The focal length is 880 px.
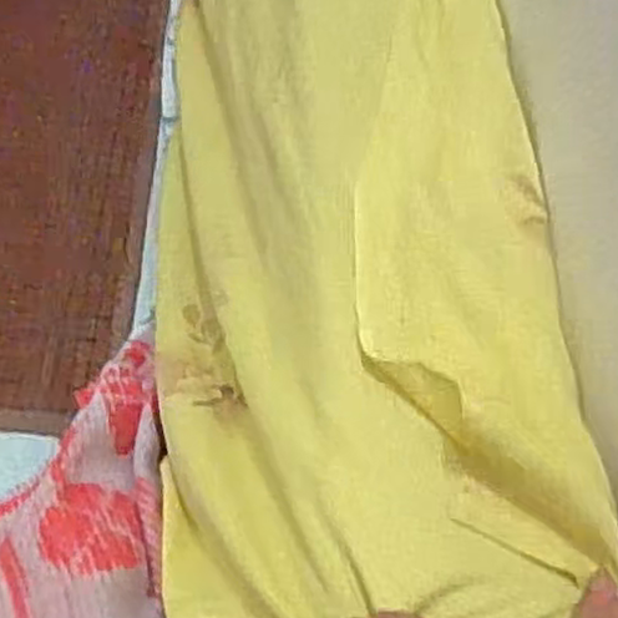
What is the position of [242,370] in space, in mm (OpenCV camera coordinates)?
(-49, 44, 637)

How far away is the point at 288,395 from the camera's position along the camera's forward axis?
582 mm

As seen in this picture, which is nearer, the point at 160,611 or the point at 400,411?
the point at 400,411

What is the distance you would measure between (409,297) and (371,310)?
0.089ft

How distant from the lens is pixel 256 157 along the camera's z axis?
74.2 centimetres

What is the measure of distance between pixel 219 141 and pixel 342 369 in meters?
0.352

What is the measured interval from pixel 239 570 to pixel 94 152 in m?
0.634

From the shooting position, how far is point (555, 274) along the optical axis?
633mm

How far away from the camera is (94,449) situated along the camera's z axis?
0.717 metres

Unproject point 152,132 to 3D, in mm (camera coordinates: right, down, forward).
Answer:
(-198, -223, 1083)

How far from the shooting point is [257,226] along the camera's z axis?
0.708m

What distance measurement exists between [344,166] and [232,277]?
132 mm

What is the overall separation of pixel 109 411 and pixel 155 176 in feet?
1.250

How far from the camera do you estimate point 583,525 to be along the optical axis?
527mm

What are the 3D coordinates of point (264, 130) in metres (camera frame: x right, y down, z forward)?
(-0.038, -0.152, 0.739)

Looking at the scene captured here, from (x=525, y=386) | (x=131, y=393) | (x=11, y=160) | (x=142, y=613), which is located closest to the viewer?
(x=525, y=386)

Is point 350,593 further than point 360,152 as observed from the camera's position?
No

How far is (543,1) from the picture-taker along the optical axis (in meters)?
0.713

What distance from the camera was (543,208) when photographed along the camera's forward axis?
65.3 cm

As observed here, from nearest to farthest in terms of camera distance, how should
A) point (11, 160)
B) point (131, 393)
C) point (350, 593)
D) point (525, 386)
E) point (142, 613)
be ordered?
point (350, 593) < point (525, 386) < point (142, 613) < point (131, 393) < point (11, 160)

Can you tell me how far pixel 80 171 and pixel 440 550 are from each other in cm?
70.0

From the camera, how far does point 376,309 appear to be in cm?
58.5
